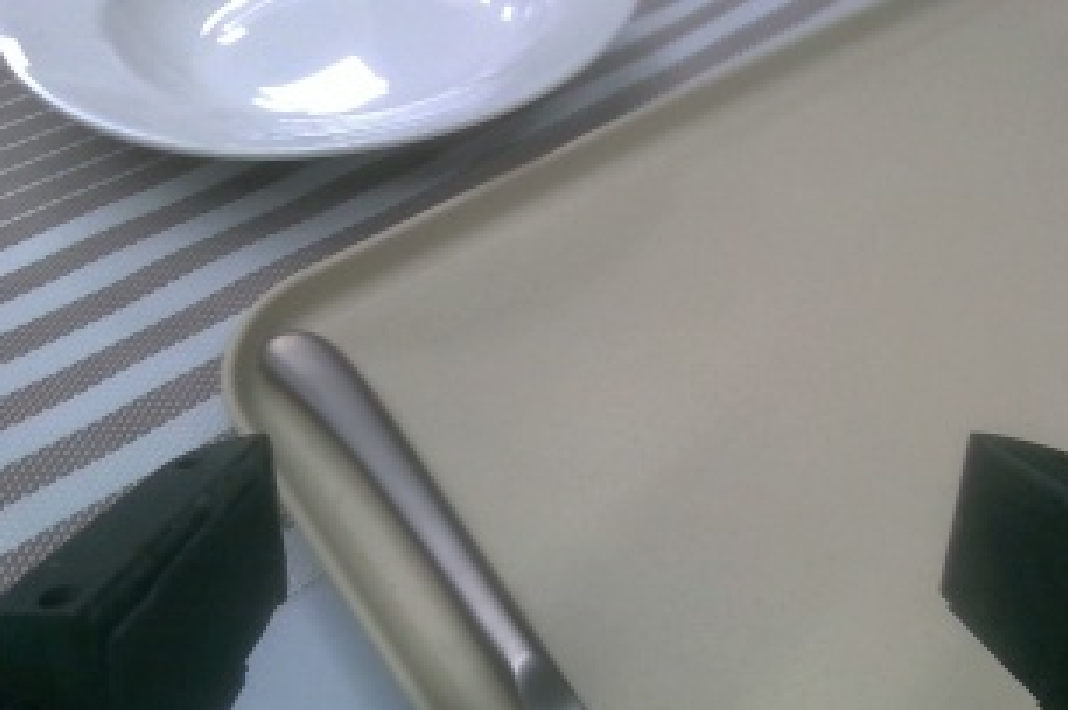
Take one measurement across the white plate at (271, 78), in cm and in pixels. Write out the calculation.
Real size ≈ 15.6 cm
Edges: (22, 78), (569, 78)
Apparent size = 569 − 22 = 547 px
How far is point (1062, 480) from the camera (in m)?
0.076
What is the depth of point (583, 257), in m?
0.218
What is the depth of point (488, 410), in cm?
19.0
